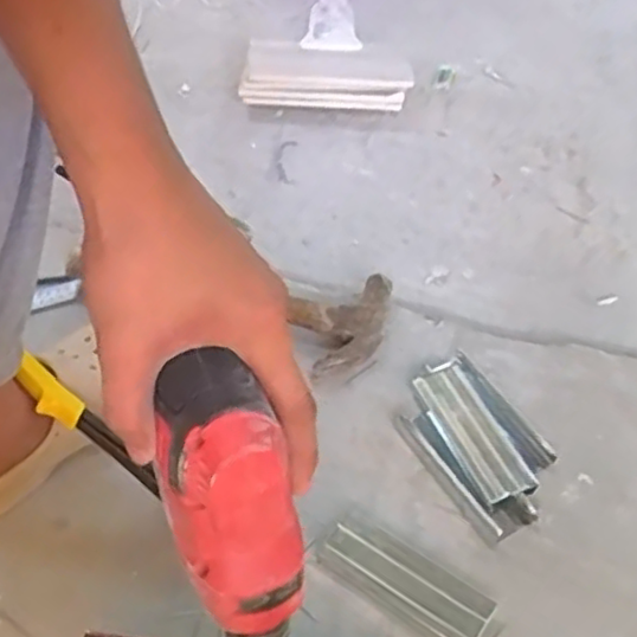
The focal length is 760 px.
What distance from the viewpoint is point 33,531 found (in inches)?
23.45

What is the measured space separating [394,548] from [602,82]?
79.0 centimetres

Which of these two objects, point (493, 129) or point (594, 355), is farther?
point (493, 129)

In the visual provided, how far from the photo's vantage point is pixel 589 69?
115.0 cm

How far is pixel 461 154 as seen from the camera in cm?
106.4

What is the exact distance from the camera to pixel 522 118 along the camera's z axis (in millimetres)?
1104

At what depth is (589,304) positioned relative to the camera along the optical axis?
0.858 metres

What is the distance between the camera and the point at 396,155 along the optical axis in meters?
1.041

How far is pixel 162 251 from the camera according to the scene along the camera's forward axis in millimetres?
306

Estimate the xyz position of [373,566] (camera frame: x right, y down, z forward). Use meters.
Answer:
(0.044, 0.198, 0.581)

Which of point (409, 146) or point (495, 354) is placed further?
point (409, 146)

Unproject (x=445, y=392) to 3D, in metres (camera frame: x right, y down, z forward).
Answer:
(0.115, 0.071, 0.697)

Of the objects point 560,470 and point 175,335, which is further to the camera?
point 560,470

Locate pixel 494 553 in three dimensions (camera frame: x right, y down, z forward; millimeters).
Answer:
(146, 196, 613)

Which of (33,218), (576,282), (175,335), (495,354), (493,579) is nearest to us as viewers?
(175,335)

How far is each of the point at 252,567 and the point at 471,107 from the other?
927 millimetres

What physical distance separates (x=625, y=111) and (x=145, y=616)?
913mm

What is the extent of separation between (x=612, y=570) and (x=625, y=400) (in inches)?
7.03

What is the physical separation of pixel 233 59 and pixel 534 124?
16.73 inches

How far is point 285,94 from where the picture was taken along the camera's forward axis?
41.22 inches

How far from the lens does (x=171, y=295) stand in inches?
11.98

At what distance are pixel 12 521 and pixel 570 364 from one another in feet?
1.762

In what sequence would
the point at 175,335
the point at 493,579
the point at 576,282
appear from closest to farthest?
the point at 175,335, the point at 493,579, the point at 576,282
